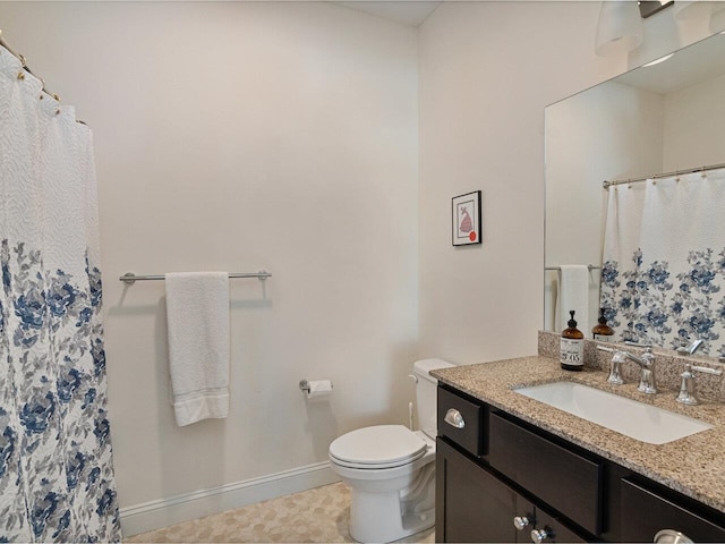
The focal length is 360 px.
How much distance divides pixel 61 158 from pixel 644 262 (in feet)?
6.52

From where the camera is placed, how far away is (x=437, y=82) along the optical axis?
208 cm

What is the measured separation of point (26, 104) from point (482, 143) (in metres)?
1.73

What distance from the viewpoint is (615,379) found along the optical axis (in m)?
1.12

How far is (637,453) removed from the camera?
0.70 metres

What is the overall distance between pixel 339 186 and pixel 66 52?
1.36 metres

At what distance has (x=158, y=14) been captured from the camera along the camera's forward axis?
66.9 inches

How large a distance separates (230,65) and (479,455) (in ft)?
6.74

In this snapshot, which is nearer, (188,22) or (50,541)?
(50,541)

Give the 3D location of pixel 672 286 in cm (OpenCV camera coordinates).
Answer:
(95, 4, 109)

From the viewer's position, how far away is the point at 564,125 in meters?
1.39

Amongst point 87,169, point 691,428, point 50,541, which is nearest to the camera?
point 691,428

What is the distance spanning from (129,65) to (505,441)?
216 cm

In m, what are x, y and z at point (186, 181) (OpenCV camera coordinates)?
(-0.87, -0.45, 1.77)

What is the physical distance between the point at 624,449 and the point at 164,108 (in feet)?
6.98

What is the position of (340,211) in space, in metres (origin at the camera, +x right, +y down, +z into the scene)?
(-0.13, -0.35, 2.09)

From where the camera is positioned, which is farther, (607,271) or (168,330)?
(168,330)

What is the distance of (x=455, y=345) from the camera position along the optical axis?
6.40ft

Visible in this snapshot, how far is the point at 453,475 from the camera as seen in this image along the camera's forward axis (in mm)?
1181

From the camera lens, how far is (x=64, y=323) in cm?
119

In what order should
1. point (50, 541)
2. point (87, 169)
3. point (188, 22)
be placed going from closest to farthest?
point (50, 541) < point (87, 169) < point (188, 22)

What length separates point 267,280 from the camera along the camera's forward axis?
1.94m
